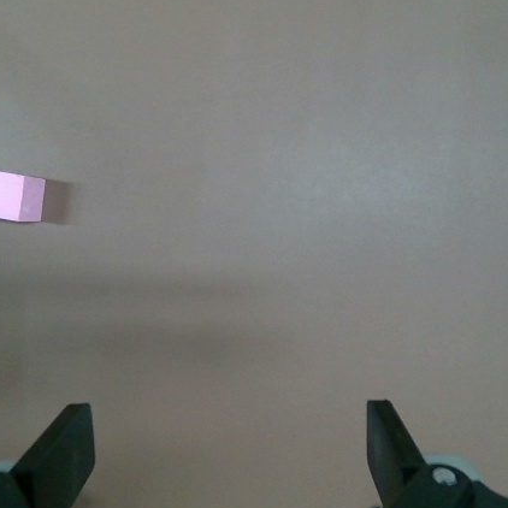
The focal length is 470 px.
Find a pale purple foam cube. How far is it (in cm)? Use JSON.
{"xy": [6, 196], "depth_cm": 59.3}
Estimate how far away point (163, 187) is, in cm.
64.6
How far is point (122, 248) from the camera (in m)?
0.65
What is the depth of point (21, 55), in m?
0.65
